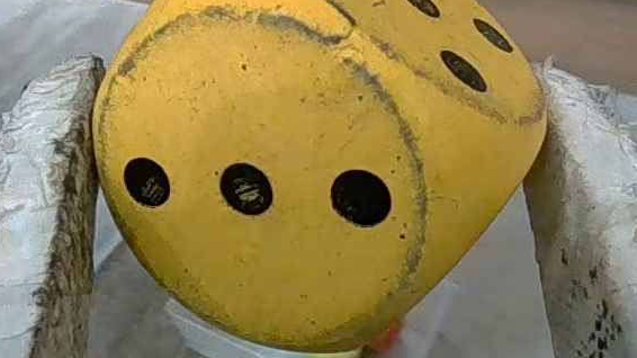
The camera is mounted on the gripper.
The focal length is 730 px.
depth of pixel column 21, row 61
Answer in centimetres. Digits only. 123.6
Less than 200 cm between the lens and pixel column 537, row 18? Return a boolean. true
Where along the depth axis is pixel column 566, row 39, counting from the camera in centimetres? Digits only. 121.4
